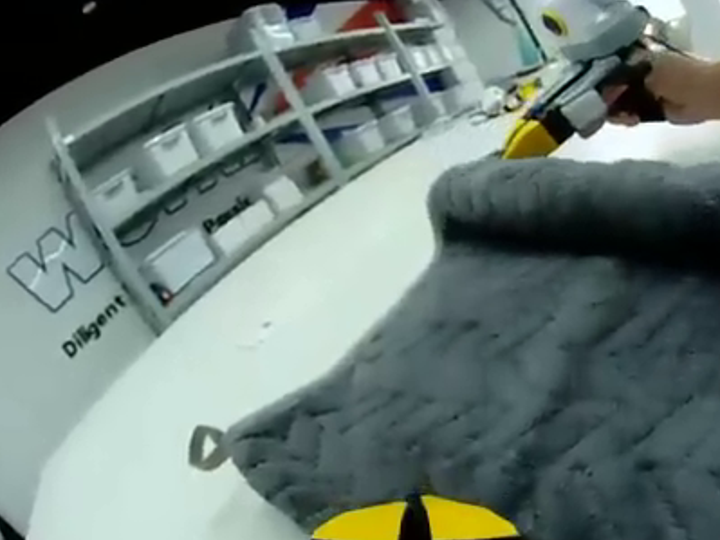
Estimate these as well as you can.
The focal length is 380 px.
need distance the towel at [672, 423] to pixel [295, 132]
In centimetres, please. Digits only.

347.6

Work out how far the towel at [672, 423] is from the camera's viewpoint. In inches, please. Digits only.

3.2

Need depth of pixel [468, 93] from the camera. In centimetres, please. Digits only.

454.5

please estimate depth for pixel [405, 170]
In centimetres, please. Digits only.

86.4

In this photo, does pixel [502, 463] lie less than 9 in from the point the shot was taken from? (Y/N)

Y.

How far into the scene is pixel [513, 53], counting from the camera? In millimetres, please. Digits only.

4637

